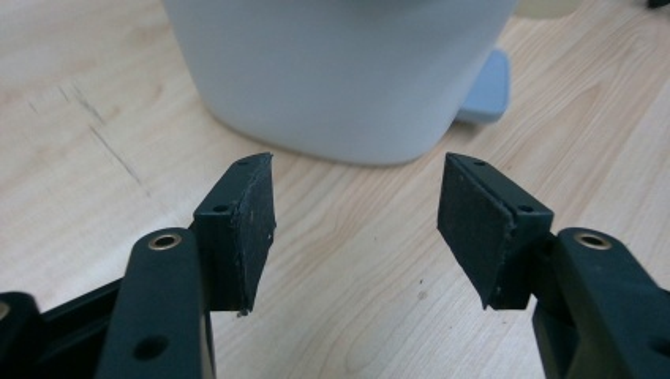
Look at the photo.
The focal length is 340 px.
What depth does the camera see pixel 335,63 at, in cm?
roughly 15.7 cm
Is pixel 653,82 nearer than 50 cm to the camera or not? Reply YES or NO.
YES
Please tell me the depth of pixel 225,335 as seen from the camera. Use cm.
roughly 16.4 cm
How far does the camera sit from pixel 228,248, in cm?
roughly 7.7 cm
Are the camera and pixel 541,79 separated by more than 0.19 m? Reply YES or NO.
YES
